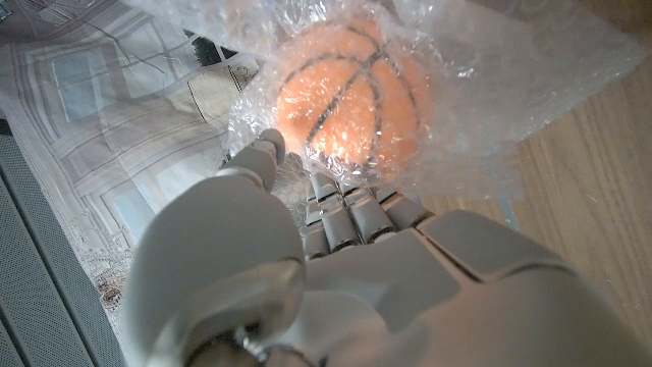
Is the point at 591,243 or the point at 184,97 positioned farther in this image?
the point at 184,97

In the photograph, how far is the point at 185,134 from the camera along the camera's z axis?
527 millimetres

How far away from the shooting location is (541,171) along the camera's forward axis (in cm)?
24.1

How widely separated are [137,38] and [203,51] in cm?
17.7

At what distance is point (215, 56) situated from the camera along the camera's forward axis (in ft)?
1.880

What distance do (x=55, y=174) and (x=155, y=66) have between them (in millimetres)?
321

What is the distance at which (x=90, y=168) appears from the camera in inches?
20.36

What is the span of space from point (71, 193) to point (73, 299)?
239 mm

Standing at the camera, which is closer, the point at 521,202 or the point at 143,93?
the point at 521,202

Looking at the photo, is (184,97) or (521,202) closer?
(521,202)

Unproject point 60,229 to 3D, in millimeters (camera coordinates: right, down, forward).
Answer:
(-621, 89, 540)

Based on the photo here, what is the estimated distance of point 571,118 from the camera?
197 millimetres

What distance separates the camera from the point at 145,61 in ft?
1.858

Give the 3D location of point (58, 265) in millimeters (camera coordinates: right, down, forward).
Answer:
(-631, 168, 545)

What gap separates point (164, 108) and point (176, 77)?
7.9cm

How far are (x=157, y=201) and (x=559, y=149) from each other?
26.83 inches

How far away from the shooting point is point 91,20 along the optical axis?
58.2 cm

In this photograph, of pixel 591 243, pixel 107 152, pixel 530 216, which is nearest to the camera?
pixel 591 243

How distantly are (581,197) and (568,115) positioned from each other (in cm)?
7.4

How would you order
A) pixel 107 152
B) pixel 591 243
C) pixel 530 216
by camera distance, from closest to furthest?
pixel 591 243 → pixel 530 216 → pixel 107 152

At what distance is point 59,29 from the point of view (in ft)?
1.898

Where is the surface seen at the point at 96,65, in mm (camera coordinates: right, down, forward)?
(-550, -277, 554)

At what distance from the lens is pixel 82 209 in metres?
0.529
